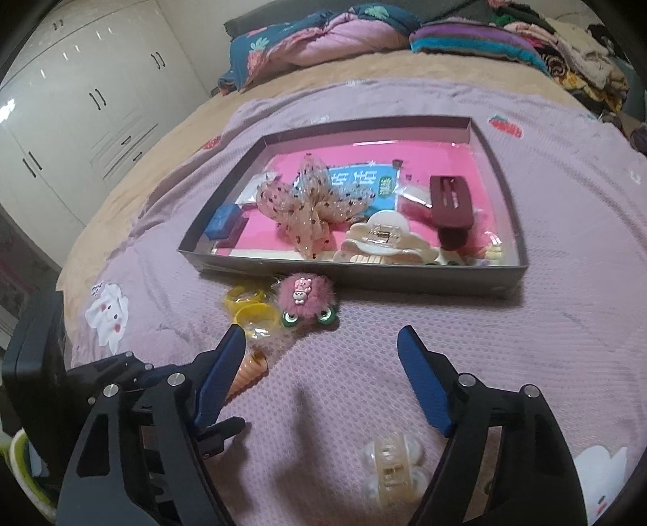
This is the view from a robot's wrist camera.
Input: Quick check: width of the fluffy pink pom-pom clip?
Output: The fluffy pink pom-pom clip: about 4.0cm.
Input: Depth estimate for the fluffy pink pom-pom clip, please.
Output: Approximately 16.6cm.
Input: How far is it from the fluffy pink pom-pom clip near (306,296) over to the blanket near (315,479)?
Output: Roughly 12.6cm.
